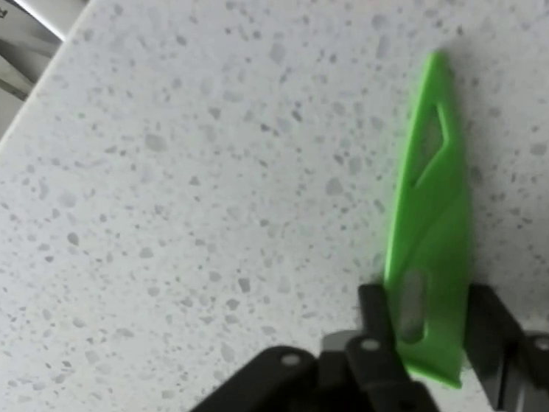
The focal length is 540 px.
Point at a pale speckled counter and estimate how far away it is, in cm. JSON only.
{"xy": [180, 222], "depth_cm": 15.9}
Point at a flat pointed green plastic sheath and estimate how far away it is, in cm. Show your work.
Location: (438, 206)
Opposite edges: (391, 215), (472, 221)
Apparent span = √((472 − 391)² + (221 − 215)²) = 81 px
Real span ≈ 2.4 cm
Distance from the camera = focal length × real span ÷ apparent span = 540 × 2.4 ÷ 81 = 16.0 cm
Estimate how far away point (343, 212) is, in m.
0.157
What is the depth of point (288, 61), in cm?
13.7
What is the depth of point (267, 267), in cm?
16.6
